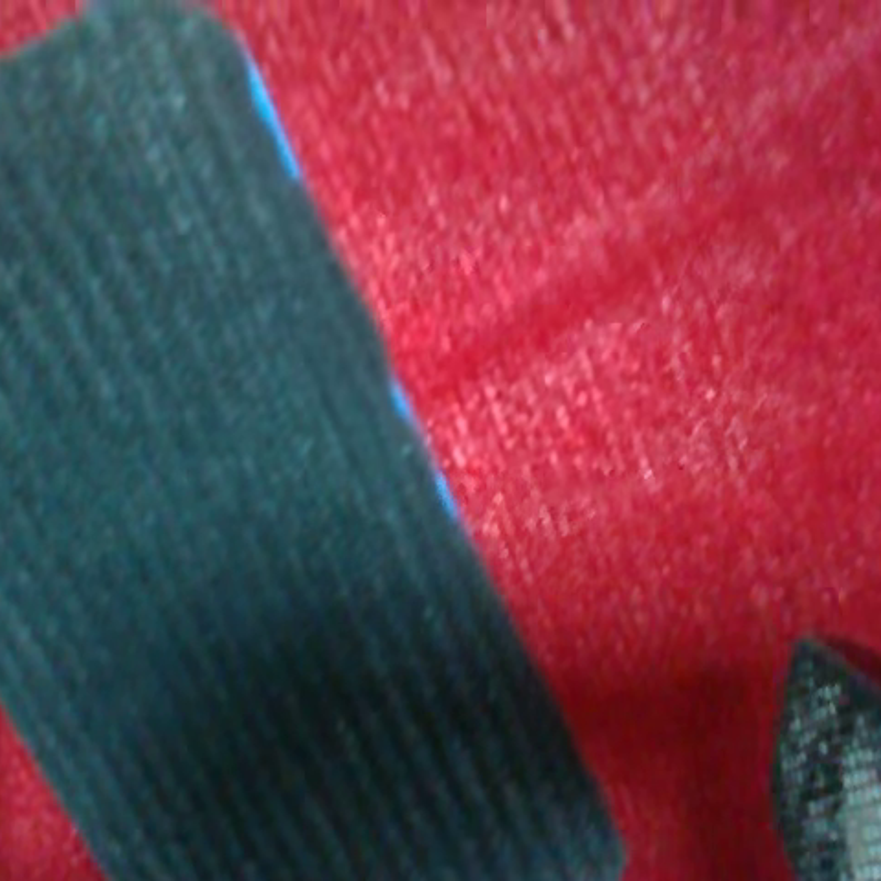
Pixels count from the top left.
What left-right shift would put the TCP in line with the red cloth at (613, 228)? Right by 1.2 inches.
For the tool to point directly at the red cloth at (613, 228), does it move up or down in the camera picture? Up.
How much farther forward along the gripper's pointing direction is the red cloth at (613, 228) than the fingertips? 1.1 inches.
